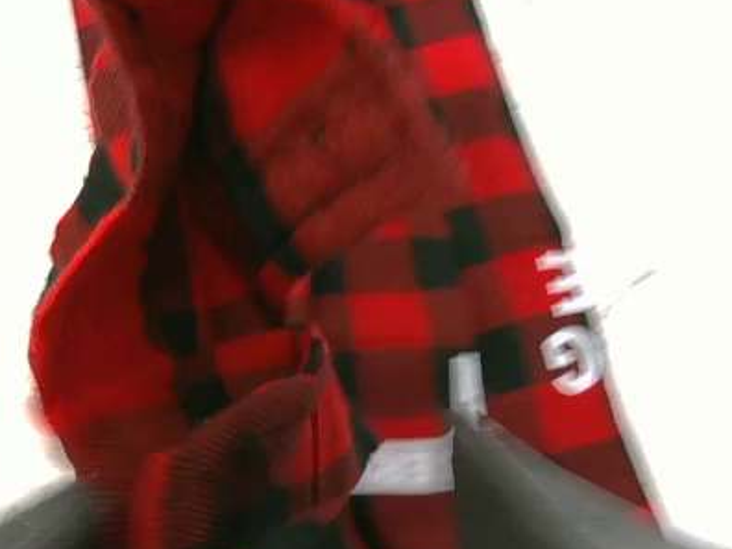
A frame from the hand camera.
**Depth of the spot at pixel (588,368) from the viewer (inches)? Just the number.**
16.0

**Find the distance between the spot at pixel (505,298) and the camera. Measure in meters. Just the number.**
0.410

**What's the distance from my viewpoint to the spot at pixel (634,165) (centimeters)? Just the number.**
48.8

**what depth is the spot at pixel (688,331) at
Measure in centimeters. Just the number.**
44.3

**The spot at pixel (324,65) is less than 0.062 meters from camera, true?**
No.

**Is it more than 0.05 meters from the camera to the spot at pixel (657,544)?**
Yes.

